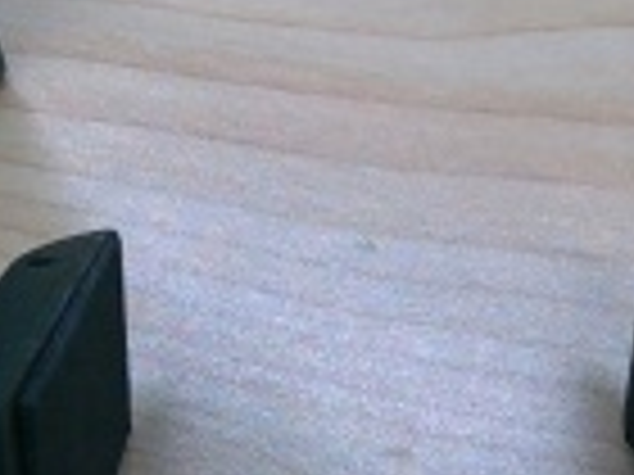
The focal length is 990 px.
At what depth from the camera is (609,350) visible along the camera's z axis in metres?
0.110

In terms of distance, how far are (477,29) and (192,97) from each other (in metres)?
0.040

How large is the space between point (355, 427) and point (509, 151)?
4.2cm

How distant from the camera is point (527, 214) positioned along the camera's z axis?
0.393 ft

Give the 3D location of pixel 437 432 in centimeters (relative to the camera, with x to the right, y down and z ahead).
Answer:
(1.3, 2.1, 10.5)

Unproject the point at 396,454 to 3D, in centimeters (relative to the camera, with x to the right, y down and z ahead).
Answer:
(0.8, 2.3, 10.4)

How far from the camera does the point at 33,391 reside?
0.068 m

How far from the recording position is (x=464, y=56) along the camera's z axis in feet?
0.437

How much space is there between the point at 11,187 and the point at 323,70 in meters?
0.043

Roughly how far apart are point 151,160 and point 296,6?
0.032m

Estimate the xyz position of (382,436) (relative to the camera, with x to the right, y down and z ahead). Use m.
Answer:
(0.007, 0.021, 0.105)

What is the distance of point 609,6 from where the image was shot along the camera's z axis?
5.42 inches

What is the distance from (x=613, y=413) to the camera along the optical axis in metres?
0.106

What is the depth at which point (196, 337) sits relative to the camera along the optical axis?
112 millimetres

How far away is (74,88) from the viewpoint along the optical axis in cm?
13.1

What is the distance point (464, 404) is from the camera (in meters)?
0.107
